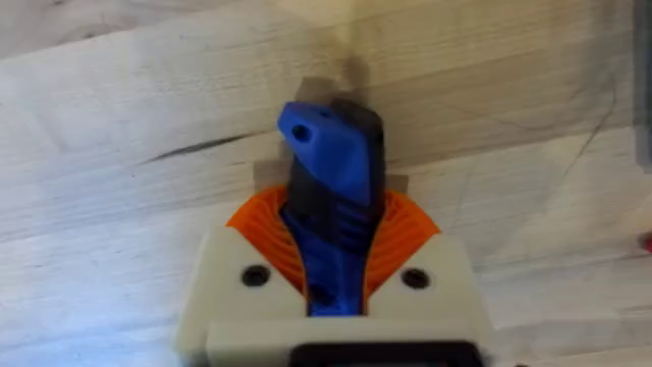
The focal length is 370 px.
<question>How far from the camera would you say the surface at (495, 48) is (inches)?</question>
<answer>6.5 inches</answer>
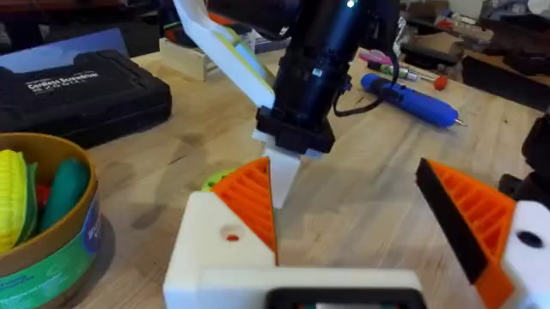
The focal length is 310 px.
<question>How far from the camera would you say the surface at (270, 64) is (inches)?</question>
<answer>28.6 inches</answer>
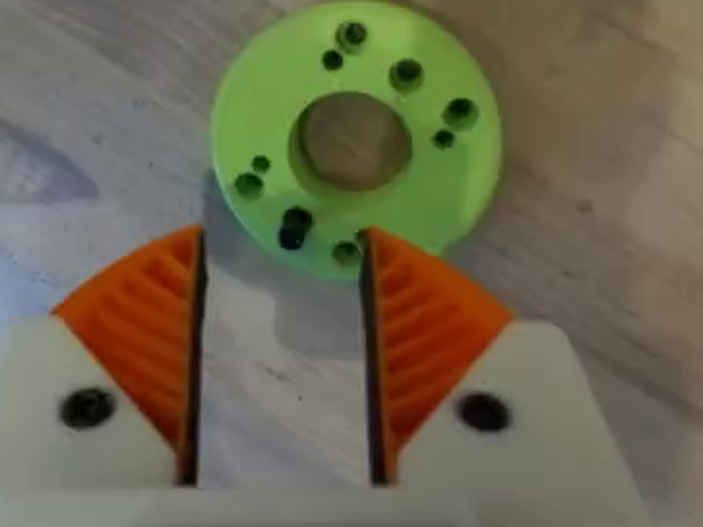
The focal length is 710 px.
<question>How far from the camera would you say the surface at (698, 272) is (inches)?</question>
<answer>9.4 inches</answer>
